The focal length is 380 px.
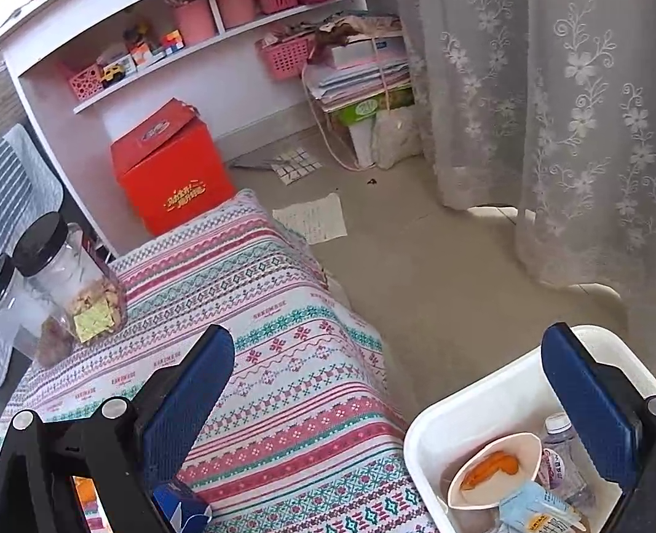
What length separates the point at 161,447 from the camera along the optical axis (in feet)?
0.240

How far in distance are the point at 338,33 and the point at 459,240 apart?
1.878 ft

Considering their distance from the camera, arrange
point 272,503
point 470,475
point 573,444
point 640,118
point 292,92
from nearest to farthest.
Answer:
point 272,503
point 640,118
point 573,444
point 470,475
point 292,92

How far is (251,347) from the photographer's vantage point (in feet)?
1.304

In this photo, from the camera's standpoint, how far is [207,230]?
1.832 ft

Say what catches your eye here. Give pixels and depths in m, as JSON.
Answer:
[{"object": "white bin", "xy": [433, 438], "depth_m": 0.310}, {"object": "red box", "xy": [172, 167], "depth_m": 0.857}, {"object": "small bottle", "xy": [565, 462], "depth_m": 0.372}]

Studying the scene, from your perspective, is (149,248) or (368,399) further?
(149,248)

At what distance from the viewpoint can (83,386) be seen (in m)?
0.415

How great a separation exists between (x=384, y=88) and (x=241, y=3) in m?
0.478

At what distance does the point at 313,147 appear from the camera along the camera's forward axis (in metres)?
1.187

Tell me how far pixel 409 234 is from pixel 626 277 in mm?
466

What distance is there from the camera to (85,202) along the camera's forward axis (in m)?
0.825

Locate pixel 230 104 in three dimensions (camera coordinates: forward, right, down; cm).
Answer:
(116.9, -34.4, -52.9)

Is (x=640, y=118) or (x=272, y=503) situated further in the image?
(x=640, y=118)

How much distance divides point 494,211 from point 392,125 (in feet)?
1.086

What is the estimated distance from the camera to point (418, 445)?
0.938ft

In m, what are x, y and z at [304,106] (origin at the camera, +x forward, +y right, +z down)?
(1.243, -0.097, -0.552)

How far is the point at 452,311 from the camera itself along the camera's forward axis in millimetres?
663
